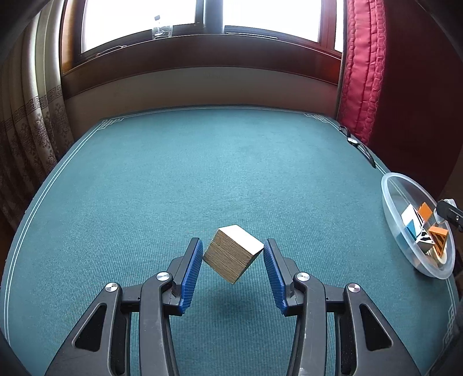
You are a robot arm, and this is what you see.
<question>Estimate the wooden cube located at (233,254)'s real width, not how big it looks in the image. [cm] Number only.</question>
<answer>3.2</answer>
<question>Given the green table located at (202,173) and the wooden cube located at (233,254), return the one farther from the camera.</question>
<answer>green table</answer>
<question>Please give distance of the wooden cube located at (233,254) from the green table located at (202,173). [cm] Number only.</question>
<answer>15.4</answer>
